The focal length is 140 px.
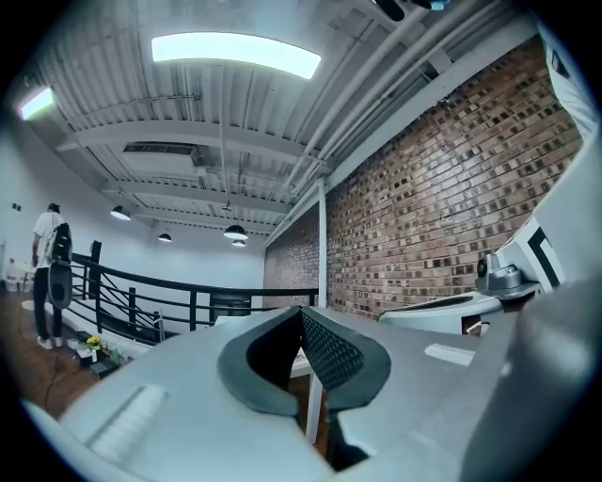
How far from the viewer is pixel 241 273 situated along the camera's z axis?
5359mm

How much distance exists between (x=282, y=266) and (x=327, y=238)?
2329 mm

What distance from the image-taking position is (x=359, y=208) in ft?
4.833

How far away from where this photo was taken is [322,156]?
1.688 metres

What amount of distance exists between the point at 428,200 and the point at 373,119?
1.407m

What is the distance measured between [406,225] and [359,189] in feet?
2.357

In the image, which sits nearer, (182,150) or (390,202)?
(390,202)

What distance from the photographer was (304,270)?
261.5 centimetres

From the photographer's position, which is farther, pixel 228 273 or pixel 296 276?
pixel 228 273

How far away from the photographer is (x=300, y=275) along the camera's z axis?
8.989ft

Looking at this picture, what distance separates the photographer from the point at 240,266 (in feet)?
17.708

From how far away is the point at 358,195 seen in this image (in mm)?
1506

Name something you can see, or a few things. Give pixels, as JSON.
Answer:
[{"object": "white table leg", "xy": [312, 408]}]

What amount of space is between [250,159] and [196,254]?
15.163 ft

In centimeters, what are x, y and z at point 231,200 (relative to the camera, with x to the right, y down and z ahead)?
(-172.2, -95.8, 326.0)

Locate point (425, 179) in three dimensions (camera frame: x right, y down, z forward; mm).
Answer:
(920, -440, 812)

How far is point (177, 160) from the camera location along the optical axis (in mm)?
1622

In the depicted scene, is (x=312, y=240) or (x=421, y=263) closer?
(x=421, y=263)
